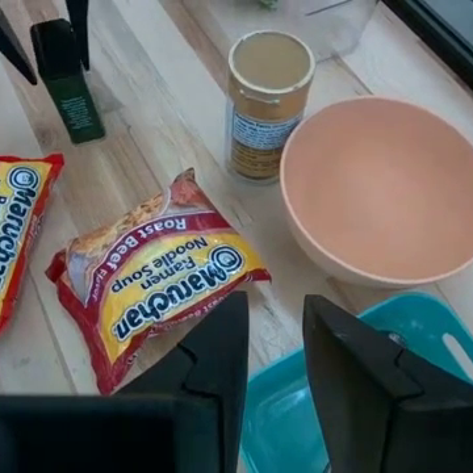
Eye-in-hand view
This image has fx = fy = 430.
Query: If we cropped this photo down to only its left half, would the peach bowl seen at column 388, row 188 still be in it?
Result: no
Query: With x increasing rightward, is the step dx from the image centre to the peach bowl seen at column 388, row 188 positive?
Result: yes
